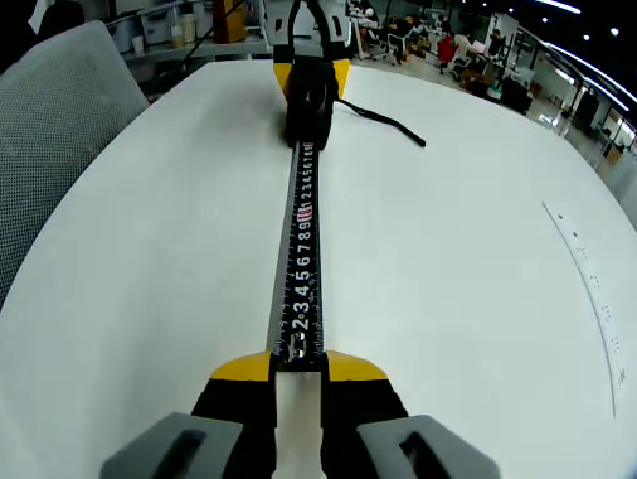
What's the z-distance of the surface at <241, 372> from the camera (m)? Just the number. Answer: 0.084
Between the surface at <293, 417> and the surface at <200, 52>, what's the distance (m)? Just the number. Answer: 1.191
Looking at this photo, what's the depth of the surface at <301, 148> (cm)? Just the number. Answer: 24.3
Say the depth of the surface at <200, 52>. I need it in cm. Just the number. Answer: 80.9
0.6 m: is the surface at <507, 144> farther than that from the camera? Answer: Nope
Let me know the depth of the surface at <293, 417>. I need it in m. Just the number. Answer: 0.114
